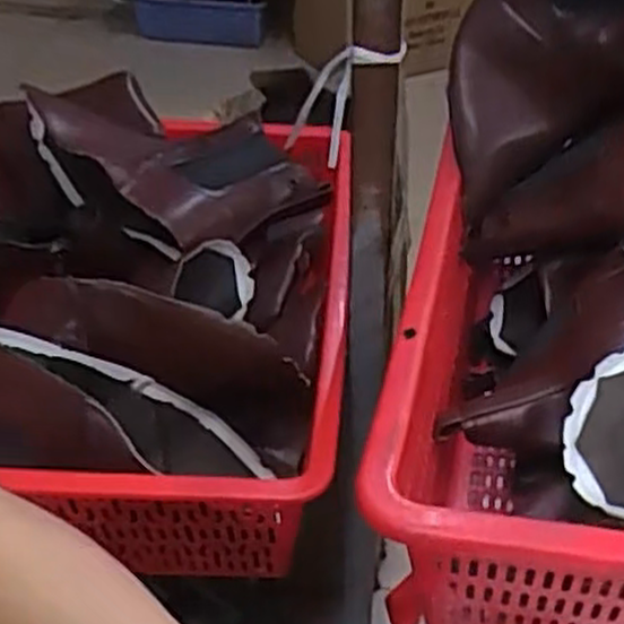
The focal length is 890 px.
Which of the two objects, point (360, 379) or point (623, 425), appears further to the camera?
point (360, 379)

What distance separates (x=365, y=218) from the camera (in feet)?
2.090

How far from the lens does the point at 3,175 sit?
2.981 ft

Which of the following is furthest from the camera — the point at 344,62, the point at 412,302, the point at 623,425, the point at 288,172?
the point at 288,172

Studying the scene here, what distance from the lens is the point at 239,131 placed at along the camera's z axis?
83.1 centimetres

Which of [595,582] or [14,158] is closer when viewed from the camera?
[595,582]

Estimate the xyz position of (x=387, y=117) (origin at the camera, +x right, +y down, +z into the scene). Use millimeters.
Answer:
(52, -128, 613)

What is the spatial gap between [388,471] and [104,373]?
0.304 meters

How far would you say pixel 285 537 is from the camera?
0.632 m

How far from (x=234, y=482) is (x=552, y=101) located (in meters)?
0.349

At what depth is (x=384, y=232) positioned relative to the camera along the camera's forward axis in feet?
2.107

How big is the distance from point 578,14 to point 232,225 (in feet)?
1.038

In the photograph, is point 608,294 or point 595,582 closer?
point 595,582

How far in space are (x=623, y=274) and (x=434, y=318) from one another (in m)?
0.127

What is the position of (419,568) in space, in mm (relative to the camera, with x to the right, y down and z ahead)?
(55, 131, 441)

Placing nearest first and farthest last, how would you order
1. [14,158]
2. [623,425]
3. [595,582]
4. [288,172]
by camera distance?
[595,582], [623,425], [288,172], [14,158]

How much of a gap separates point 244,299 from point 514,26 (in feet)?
0.976

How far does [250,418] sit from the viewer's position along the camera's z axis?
2.218 ft

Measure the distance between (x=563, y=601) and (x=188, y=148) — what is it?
550mm

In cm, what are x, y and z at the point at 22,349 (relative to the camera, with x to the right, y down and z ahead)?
(-20.1, 2.9, 65.8)

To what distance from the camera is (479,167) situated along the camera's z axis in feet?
2.211

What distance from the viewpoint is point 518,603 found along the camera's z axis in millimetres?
444

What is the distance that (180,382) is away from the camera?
0.664 metres
